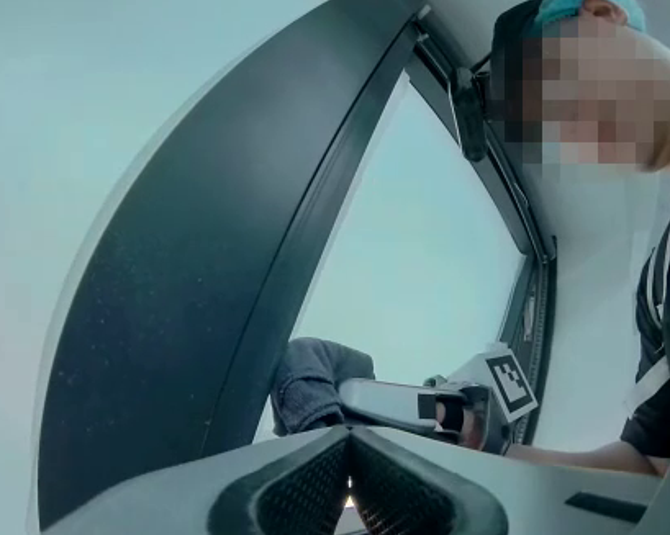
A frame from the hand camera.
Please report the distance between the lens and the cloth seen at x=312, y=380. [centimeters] approximately 16.3 cm
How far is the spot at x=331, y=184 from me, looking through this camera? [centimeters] approximately 19.6 cm
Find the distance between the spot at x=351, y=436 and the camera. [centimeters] approximately 8.5 cm
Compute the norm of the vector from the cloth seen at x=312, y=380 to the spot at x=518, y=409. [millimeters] approximately 182 mm
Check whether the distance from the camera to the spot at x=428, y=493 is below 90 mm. yes
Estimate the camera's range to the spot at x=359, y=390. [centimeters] approximately 16.7 cm
